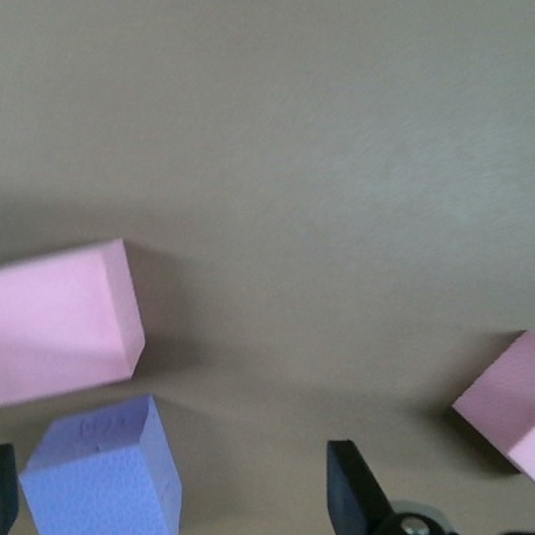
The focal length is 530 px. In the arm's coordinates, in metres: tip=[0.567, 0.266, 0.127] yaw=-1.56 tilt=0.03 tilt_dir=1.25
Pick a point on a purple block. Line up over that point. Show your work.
Purple block: at (103, 496)
Going straight down, the gripper lands at: (193, 340)
Offset right in the picture ≈ -0.040 m
Offset up in the picture ≈ -0.057 m
Picture right, in the arm's axes = (cos(yaw), sin(yaw)) = (cos(-1.56), sin(-1.56)) = (0.011, -1.000)
Picture up, in the arm's axes = (-sin(yaw), cos(yaw)) = (1.000, 0.011)
Move = offset right × picture right + offset up × picture up = -0.040 × (0.011, -1.000) + (-0.057) × (1.000, 0.011) = (-0.057, 0.039) m
Goal = tip + move = (0.567, 0.266) + (-0.057, 0.039) = (0.510, 0.305) m
Distance to move = √((-0.057)² + 0.039²) = 0.069 m
Lined up already (within 0.02 m)? 0.069 ≥ 0.02, so no
